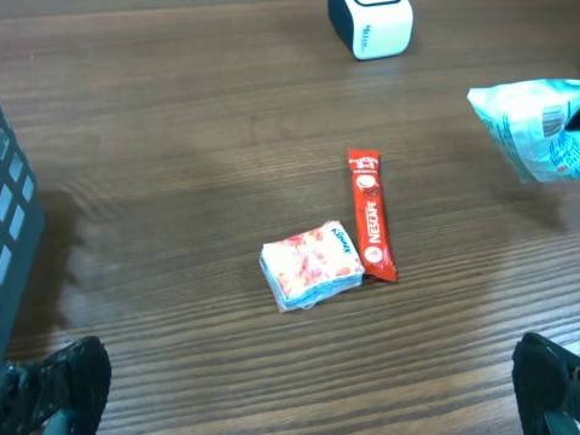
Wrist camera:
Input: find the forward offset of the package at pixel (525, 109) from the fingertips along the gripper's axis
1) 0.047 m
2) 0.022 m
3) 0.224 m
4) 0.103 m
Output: 3) 0.224 m
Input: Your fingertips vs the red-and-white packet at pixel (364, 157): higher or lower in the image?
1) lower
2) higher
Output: 1) lower
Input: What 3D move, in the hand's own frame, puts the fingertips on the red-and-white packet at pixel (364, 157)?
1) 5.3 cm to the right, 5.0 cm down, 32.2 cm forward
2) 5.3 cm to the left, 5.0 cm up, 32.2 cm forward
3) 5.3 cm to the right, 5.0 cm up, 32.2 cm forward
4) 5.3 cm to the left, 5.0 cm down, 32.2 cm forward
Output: 1) 5.3 cm to the right, 5.0 cm down, 32.2 cm forward
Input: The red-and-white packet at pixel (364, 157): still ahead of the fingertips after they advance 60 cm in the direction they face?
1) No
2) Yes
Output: 1) No
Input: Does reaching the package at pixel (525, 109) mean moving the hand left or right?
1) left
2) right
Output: 2) right
